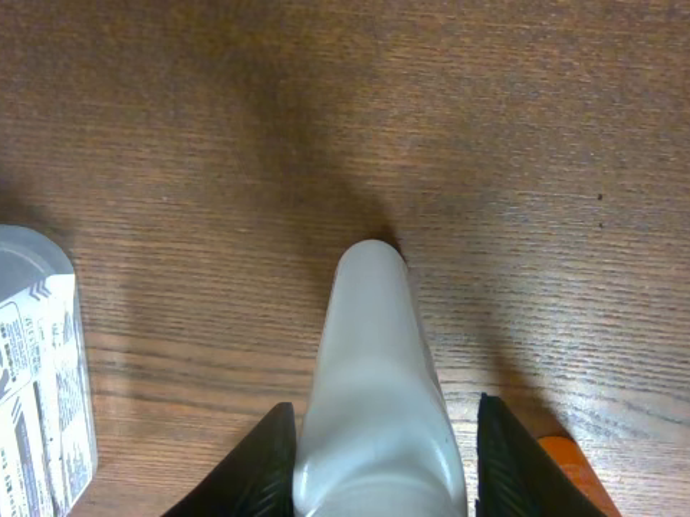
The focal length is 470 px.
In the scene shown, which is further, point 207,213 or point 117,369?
point 117,369

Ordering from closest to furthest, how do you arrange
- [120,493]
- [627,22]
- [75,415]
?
[627,22], [75,415], [120,493]

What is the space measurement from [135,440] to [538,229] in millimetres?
181

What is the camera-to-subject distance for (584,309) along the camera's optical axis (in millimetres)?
170

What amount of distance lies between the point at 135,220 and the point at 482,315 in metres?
0.131

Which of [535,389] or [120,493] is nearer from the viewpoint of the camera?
[535,389]

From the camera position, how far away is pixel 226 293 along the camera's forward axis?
17.7 centimetres

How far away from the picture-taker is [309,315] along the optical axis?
17.7 cm

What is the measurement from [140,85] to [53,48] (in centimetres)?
2.8

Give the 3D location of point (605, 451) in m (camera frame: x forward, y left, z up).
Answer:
(0.188, -0.109, -0.081)

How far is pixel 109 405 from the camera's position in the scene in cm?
19.3

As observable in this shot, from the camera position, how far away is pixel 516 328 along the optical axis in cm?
17.4

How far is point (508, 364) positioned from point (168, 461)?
146mm

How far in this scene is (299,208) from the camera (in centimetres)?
16.6

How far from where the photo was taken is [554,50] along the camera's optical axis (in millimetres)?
146

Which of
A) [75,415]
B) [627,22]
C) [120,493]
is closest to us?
[627,22]

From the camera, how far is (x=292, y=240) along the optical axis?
16.9 centimetres

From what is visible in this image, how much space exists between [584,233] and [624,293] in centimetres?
2.9

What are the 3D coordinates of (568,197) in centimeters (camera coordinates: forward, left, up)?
(15.9, -7.8, 2.1)

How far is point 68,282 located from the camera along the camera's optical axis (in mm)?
160

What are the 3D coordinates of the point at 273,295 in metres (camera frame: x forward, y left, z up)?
(0.176, 0.026, -0.014)

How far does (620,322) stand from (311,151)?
131mm

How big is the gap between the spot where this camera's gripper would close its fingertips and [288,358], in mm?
92

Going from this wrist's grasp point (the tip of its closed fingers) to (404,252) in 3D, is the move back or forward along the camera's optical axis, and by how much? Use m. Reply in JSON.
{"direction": "forward", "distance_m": 0.072}

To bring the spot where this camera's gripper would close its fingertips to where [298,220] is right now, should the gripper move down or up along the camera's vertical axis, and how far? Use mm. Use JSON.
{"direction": "up", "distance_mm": 48}

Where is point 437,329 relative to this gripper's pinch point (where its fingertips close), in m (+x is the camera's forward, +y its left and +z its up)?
(0.081, -0.031, 0.008)

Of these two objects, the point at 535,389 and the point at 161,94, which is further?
the point at 535,389
